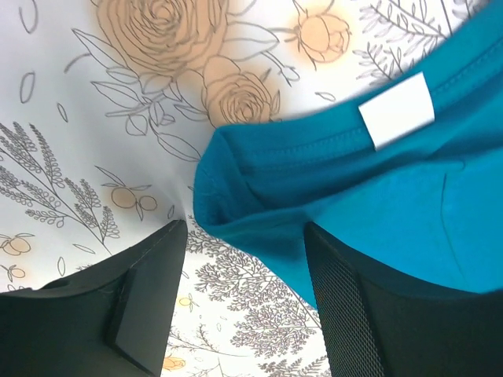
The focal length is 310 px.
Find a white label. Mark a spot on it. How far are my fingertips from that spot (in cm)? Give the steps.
Where the fingertips would meet: pixel (242, 228), depth ~ 14.9 cm
White label: pixel (398, 110), depth ~ 12.3 cm
Forward = object depth - fingertip depth = 12.3 - 14.9 = -2.6 cm
Right of the fingertips ~ 6.3 cm
Down from the fingertips ~ -5.1 cm
Straight-line distance = sqrt(forward**2 + right**2 + down**2) = sqrt((-2.6)**2 + 6.3**2 + (-5.1)**2) = 8.5 cm
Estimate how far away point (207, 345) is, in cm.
20.7
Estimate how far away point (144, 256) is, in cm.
9.6
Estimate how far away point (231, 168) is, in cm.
12.9
